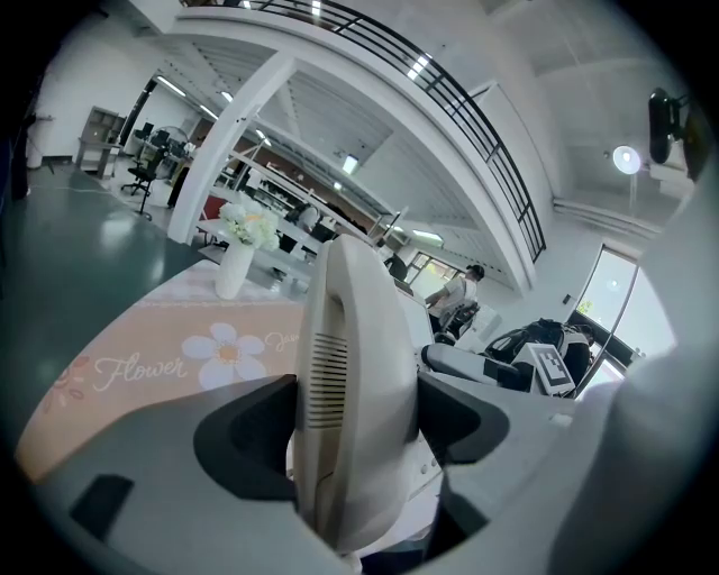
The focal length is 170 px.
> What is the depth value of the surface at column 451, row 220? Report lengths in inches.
114.7 inches
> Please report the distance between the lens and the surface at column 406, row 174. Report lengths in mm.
2611 millimetres
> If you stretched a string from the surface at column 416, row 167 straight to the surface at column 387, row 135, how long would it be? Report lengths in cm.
66.7 centimetres
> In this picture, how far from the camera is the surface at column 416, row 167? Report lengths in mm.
2257 millimetres
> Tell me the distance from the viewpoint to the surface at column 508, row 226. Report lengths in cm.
193.9 centimetres
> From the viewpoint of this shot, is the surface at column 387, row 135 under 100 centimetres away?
nope
